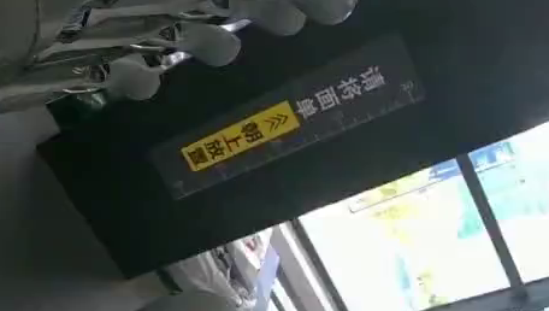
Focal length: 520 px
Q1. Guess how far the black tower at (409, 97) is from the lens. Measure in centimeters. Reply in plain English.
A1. The black tower at (409, 97) is at a depth of 36.8 centimeters.

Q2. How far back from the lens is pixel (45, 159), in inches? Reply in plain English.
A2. The camera sees pixel (45, 159) at a depth of 17.4 inches.

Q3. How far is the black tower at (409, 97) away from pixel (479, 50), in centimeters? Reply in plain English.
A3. The vector from the black tower at (409, 97) to pixel (479, 50) has a length of 5.0 centimeters.

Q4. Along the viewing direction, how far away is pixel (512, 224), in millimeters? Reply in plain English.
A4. Looking through the camera, pixel (512, 224) is about 2231 millimeters away.

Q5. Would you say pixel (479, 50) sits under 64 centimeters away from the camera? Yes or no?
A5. yes

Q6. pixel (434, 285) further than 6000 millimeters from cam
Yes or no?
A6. no

